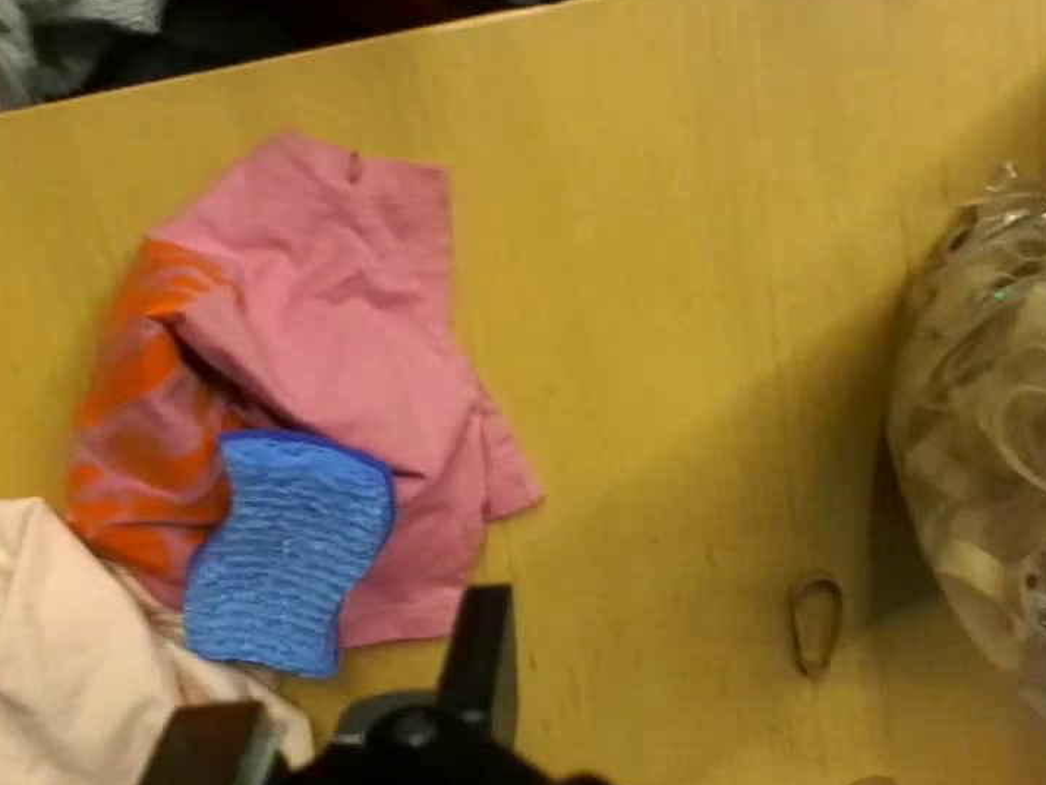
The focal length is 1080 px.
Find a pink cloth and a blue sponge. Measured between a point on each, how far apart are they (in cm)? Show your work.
Pink cloth: at (342, 318), depth ≈ 44.4 cm
Blue sponge: at (290, 552), depth ≈ 42.3 cm
Offset in the image plane ≈ 9.7 cm
Depth offset = 44.4 − 42.3 = 2.1 cm
Straight-line distance = √(offset in the image plane² + depth offset²) = √(9.7² + 2.1²) = 9.9 cm
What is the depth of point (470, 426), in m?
0.48
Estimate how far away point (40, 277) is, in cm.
46.1
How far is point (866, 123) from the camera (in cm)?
47.1
